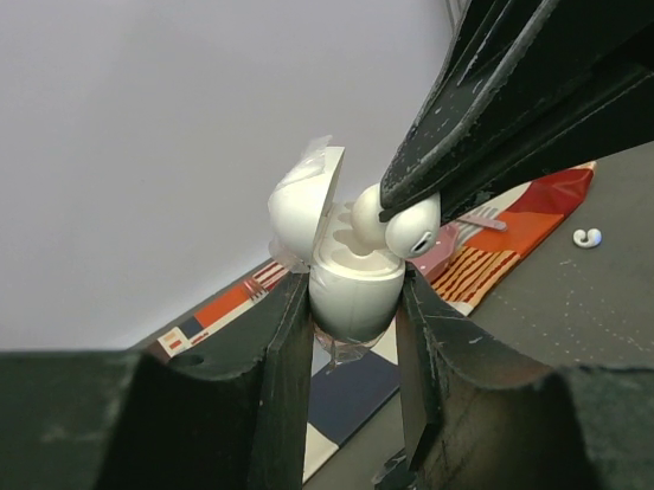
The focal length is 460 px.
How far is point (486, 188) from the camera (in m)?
0.111
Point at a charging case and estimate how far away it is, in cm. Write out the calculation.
Pixel: (354, 281)
Endpoints: (299, 179), (382, 332)
Apparent span = √((382 − 299)² + (332 − 179)²) = 174 px
Actual span ≈ 4.4 cm
Depth = focal length × actual span ÷ apparent span = 460 × 4.4 ÷ 174 = 11.6 cm
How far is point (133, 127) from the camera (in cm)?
61.0
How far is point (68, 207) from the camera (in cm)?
58.0
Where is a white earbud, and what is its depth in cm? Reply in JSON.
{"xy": [589, 239], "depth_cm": 49.6}
